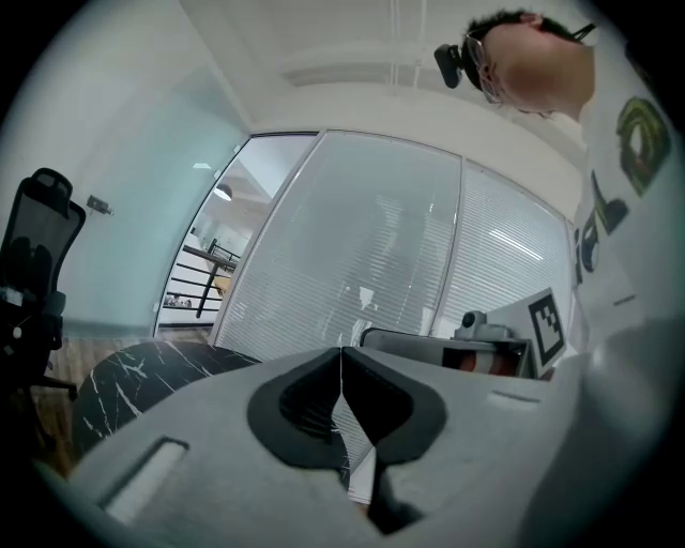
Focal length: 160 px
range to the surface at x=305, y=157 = 41.7 inches.
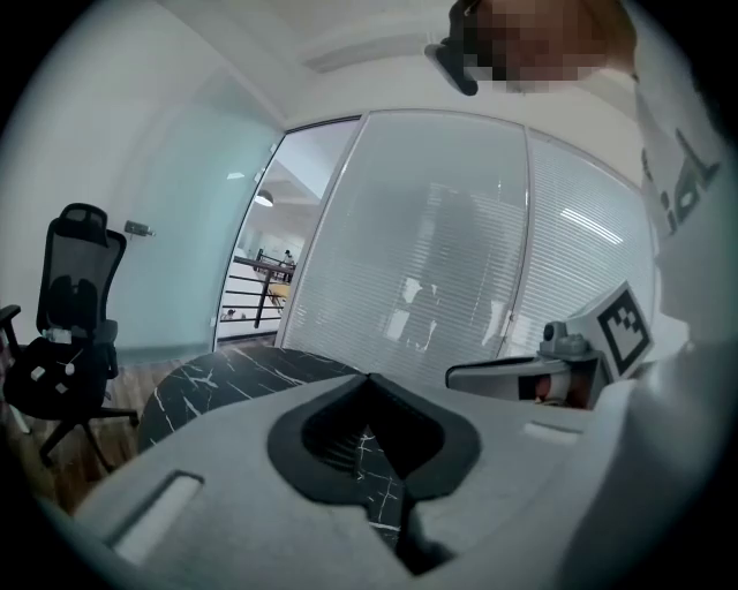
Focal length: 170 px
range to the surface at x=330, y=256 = 37.4 inches.
